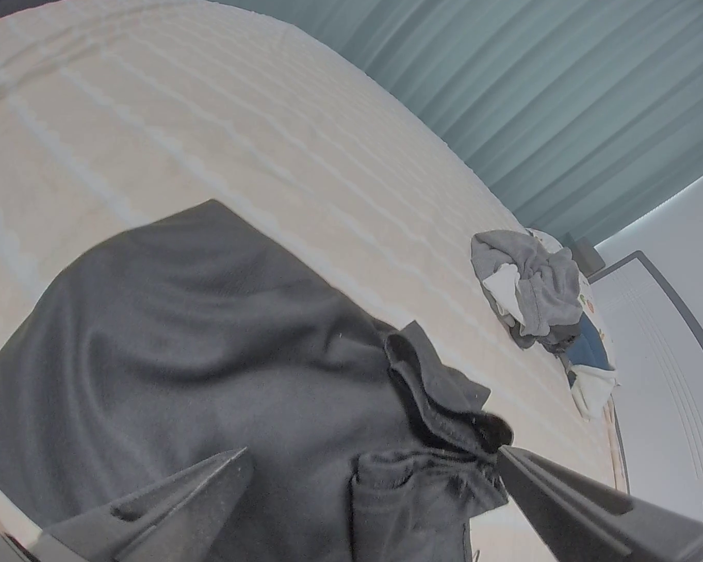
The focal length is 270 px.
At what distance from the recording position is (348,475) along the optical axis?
0.395ft

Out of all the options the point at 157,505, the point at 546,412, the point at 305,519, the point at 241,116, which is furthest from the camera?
the point at 546,412

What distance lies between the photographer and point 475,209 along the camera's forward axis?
0.69 meters

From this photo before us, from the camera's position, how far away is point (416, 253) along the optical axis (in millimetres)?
335

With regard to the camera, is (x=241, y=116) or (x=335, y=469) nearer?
(x=335, y=469)

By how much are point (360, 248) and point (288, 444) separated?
199 millimetres

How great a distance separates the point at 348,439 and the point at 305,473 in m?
0.03

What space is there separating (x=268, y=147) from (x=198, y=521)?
1.060 ft

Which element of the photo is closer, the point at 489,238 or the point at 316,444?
the point at 316,444

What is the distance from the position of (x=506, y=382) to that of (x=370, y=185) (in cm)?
32.7

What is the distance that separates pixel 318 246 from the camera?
24.0cm

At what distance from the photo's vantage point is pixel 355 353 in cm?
15.9

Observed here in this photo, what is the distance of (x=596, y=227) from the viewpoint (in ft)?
4.13

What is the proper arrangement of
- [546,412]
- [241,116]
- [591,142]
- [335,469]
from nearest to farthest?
[335,469] < [241,116] < [546,412] < [591,142]

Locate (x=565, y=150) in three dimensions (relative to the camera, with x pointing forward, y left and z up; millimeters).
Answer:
(1124, -1117, 751)

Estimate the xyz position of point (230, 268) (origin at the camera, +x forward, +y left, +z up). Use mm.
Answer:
(155, 72, 9)

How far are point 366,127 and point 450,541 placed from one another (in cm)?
65.0

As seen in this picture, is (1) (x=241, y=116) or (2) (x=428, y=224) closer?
(1) (x=241, y=116)

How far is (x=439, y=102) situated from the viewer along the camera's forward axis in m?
1.28

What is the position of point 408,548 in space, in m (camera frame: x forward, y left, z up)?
(0.110, -0.033, -0.161)

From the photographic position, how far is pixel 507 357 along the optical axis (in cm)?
33.8

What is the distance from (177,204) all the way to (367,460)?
217 mm

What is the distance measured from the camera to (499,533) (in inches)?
6.12
